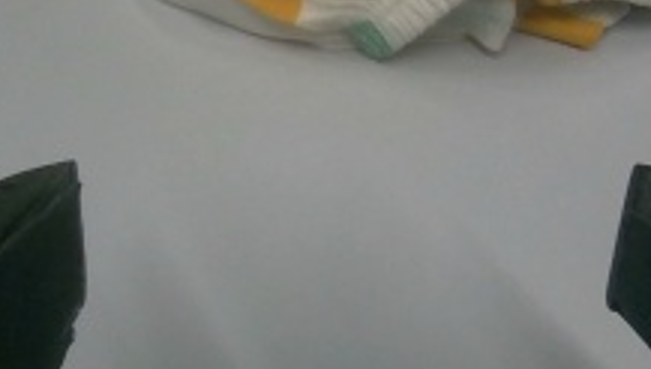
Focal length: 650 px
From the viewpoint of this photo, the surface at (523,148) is 210 mm away.
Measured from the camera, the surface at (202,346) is 155 mm away.
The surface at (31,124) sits 198 mm from the camera.
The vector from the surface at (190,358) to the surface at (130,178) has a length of 60 mm.
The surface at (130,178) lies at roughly 187 mm from the camera.
